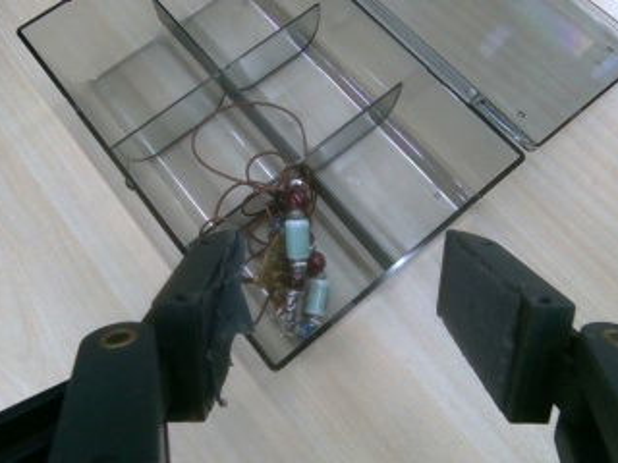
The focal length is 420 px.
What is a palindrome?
A palindrome is a word or phrase that reads the same forwards and backwards, such as "level".

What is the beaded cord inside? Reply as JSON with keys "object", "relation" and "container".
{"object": "beaded cord", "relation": "in", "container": "clear grey divided box"}

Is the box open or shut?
The box is open.

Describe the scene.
A see-through grey plastic box with dividers sits on a pale wood-look surface, holding a tangle of brown cord with red and light blue beads. Two dark gripper fingers reach in from the bottom of the view, one on each side.

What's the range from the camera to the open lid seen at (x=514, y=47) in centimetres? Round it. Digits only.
22

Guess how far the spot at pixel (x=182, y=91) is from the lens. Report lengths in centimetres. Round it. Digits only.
22

